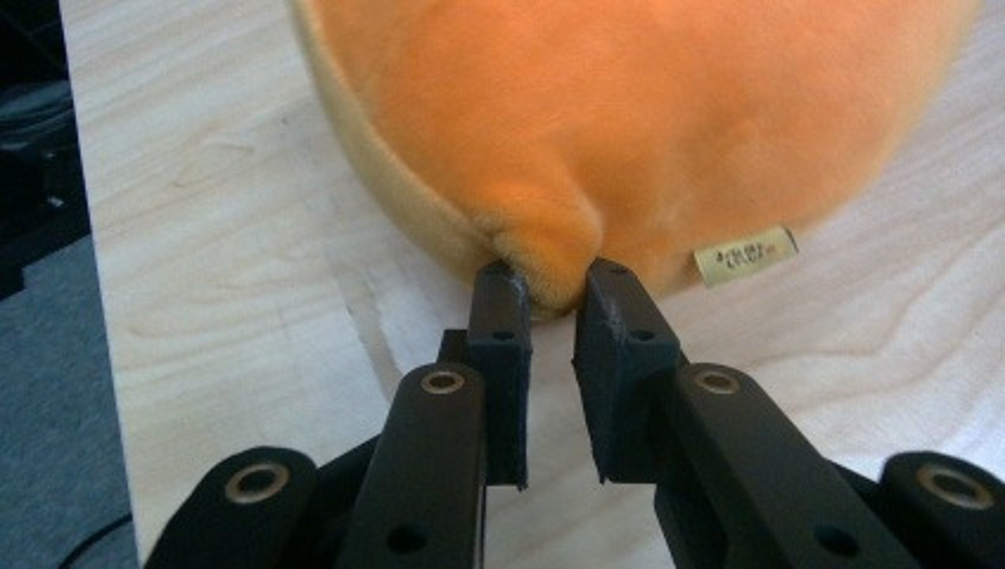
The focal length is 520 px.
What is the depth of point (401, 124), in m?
0.125
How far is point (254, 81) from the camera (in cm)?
20.9
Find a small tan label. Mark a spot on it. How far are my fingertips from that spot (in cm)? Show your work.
Where the fingertips would meet: pixel (546, 319), depth ≈ 11.4 cm
Small tan label: pixel (743, 257), depth ≈ 14.1 cm
Ahead = object depth - fingertip depth = 14.1 - 11.4 = 2.7 cm
Right of the fingertips ≈ 5.6 cm
Down from the fingertips ≈ -1.5 cm
Distance = √(ahead² + right² + down²) = √(2.7² + 5.6² + (-1.5)²) = 6.4 cm
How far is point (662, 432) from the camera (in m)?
0.076
